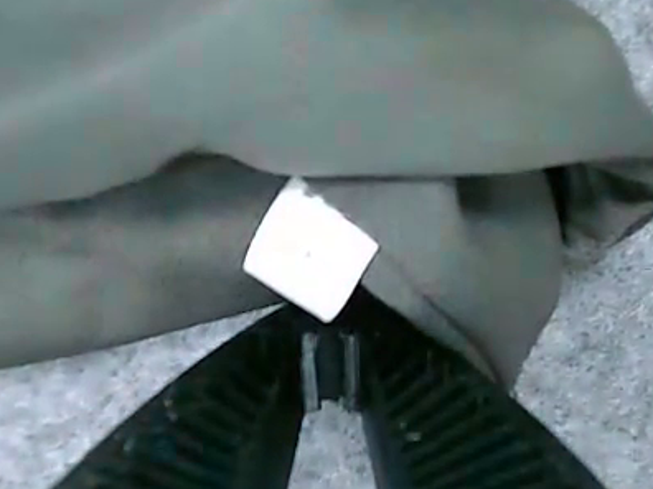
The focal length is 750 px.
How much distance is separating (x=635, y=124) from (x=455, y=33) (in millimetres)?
35

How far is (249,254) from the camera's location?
0.141m

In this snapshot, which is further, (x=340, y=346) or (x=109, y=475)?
(x=340, y=346)

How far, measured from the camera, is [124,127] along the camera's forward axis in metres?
0.124

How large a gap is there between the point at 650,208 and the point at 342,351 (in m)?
0.066

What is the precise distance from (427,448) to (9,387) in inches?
2.79

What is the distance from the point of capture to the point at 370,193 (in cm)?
13.1

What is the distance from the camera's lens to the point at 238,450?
12.1cm

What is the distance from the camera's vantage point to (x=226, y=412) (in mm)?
130

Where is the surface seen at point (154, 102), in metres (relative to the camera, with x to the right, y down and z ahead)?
(-0.028, -0.023, 0.123)

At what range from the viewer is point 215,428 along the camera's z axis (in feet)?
0.412

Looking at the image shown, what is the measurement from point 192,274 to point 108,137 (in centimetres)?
3.3

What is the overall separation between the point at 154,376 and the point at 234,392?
1.4 centimetres

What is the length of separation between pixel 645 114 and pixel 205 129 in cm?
7.6

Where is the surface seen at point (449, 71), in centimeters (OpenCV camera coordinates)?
(2.0, -2.9, 12.2)

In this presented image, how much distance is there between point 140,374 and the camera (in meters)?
0.134

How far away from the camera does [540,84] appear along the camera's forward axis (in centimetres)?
12.4

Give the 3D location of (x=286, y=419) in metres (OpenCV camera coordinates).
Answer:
(-0.007, 0.032, 0.141)

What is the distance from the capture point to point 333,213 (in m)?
0.134
